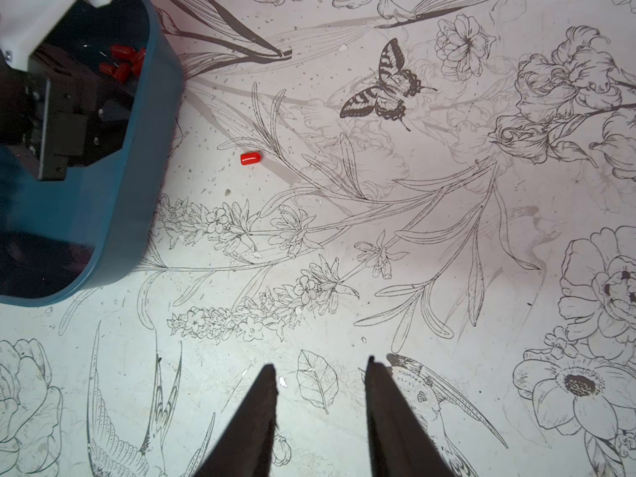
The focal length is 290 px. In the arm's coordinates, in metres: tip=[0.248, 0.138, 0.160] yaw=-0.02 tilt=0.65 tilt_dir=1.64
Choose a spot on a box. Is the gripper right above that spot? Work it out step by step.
Box: at (136, 168)
Spot straight below the gripper: (335, 317)
Gap right in the picture ≈ -0.153 m
Gap up in the picture ≈ 0.108 m
Picture right, in the arm's axes = (cos(yaw), sin(yaw)) = (cos(-0.02), sin(-0.02)) = (1.000, -0.020)
Picture up, in the arm's axes = (-sin(yaw), cos(yaw)) = (0.020, 1.000)
Move = gap right * picture right + gap up * picture up = -0.153 * (1.000, -0.020) + 0.108 * (0.020, 1.000) = (-0.151, 0.111) m
Target = tip + move = (0.248, 0.138) + (-0.151, 0.111) = (0.097, 0.249) m
Distance to move = sqrt((-0.151)^2 + 0.111^2) = 0.187 m
Lined up (within 0.02 m)? 0.187 >= 0.02, so no
